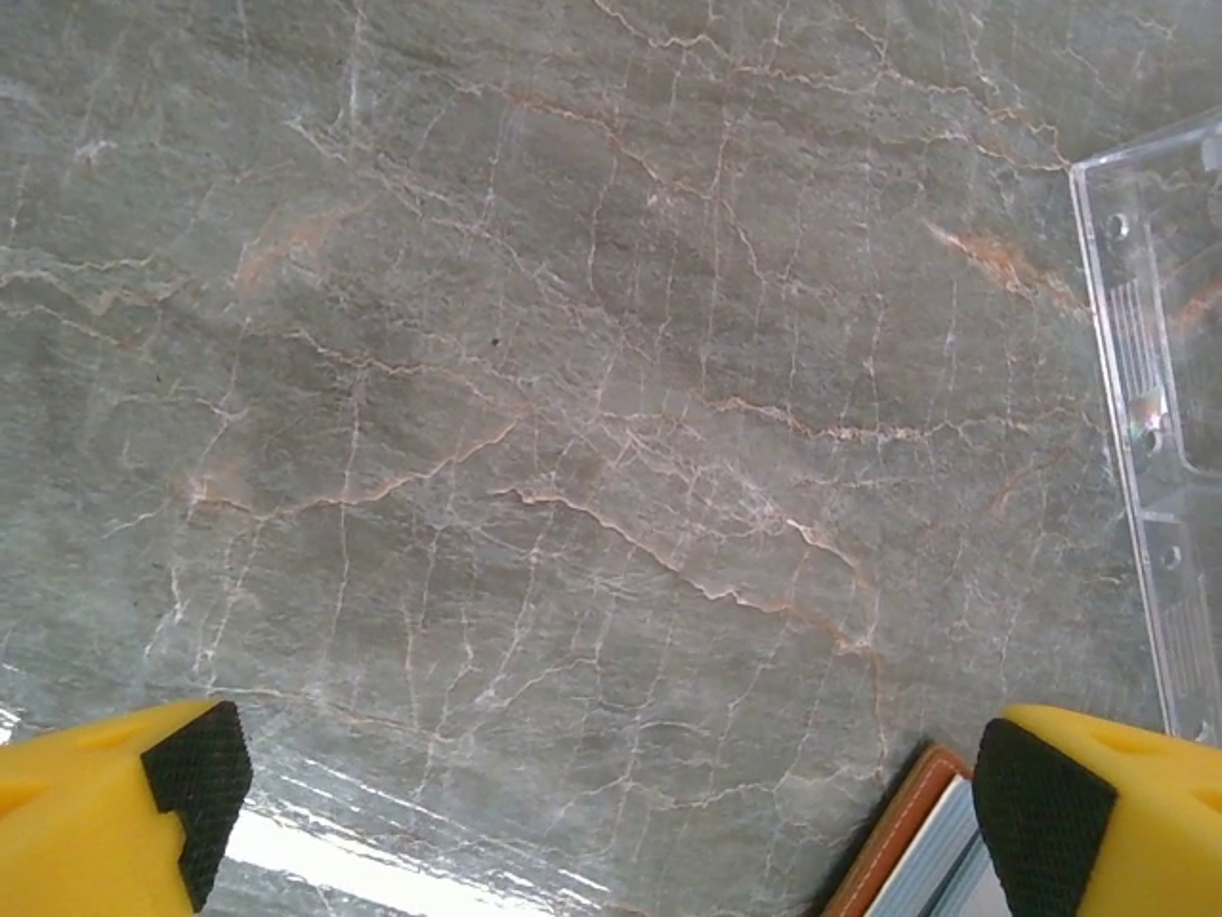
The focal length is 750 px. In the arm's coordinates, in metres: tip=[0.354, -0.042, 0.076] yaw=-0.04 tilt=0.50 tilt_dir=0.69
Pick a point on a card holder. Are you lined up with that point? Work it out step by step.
Card holder: pixel (913, 851)
Spot straight below the gripper: (493, 594)
Offset right in the picture ≈ 0.108 m
Offset up in the picture ≈ -0.082 m
Picture right, in the arm's axes = (cos(yaw), sin(yaw)) = (cos(-0.04), sin(-0.04)) = (0.999, -0.040)
Picture up, in the arm's axes = (-sin(yaw), cos(yaw)) = (0.040, 0.999)
Move = offset right * picture right + offset up * picture up = 0.108 * (0.999, -0.040) + (-0.082) * (0.040, 0.999) = (0.105, -0.086) m
Goal = tip + move = (0.354, -0.042) + (0.105, -0.086) = (0.459, -0.128) m
Distance to move = sqrt(0.105^2 + (-0.086)^2) = 0.136 m
Lined up (within 0.02 m)? 0.136 >= 0.02, so no
